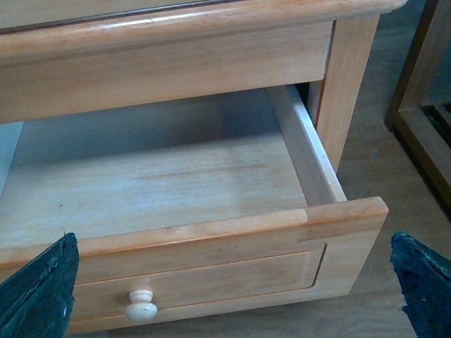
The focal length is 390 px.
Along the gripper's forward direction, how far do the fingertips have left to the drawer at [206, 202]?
0.255m.
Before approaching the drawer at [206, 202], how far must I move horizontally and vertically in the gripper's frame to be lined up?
Right: 0.001m; down: 0.178m.
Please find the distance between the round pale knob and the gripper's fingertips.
0.221m.
